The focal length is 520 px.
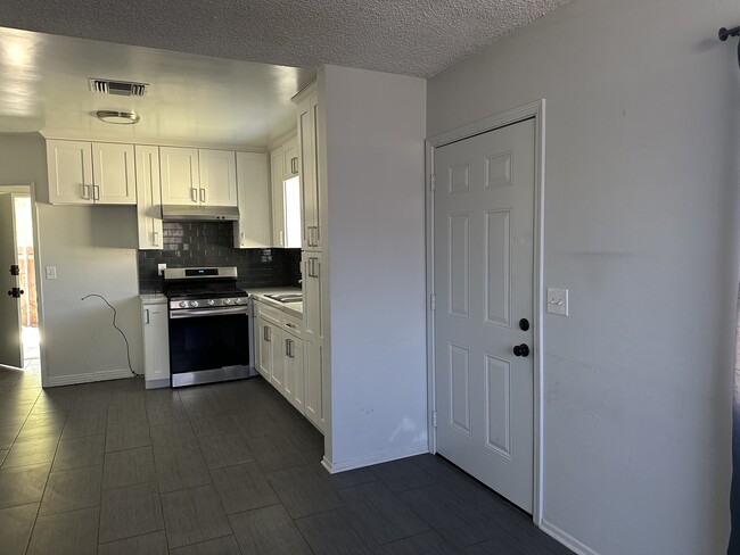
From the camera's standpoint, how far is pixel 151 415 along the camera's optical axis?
418 centimetres

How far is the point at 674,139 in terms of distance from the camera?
1.79 metres

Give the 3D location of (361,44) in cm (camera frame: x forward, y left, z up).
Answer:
(264, 4, 119)

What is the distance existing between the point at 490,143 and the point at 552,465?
1.60 metres

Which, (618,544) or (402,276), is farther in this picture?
(402,276)

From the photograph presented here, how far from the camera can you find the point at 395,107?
3137 mm

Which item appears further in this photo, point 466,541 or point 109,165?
point 109,165

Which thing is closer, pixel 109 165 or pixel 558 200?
pixel 558 200

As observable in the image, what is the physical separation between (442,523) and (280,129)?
3.47 m

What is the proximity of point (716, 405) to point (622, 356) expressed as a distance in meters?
0.37

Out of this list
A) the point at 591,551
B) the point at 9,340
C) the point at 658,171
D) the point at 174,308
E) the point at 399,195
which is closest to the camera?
the point at 658,171

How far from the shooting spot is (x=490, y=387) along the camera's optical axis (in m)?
2.78

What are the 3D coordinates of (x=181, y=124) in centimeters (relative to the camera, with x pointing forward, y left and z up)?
(438, 160, 130)

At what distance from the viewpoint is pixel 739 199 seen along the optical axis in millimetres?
1604

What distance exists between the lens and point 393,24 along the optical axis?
7.85ft

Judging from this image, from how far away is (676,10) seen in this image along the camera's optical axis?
1.76m

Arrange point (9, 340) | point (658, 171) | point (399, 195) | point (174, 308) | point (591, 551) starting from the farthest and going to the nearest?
point (9, 340) → point (174, 308) → point (399, 195) → point (591, 551) → point (658, 171)

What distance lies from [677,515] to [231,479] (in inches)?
90.0

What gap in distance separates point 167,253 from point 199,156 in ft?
3.57

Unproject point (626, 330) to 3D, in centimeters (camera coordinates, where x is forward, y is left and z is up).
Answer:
(199, -99, -20)

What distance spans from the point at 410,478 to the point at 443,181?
175cm

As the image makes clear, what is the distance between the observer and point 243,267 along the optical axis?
5.77 metres

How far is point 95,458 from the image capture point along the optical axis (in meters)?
3.35
